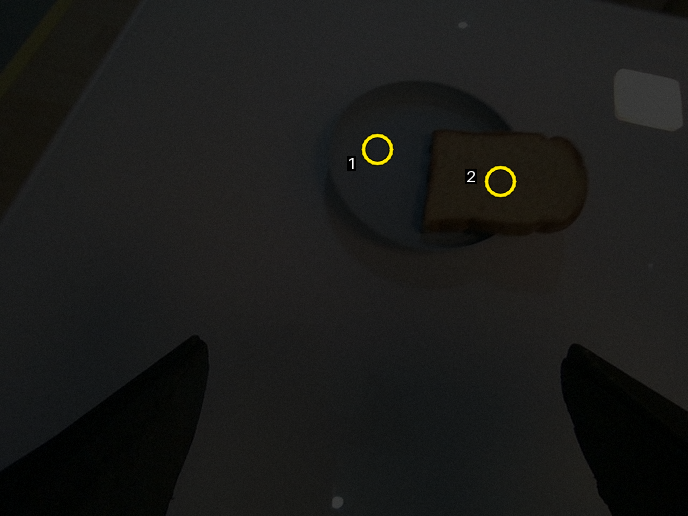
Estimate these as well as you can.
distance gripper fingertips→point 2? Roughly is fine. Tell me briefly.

Point 2 is located 33 centimetres from the end effector's fingertips.

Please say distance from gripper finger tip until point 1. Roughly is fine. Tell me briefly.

Straight-line range from the fingertips to point 1: 36 centimetres.

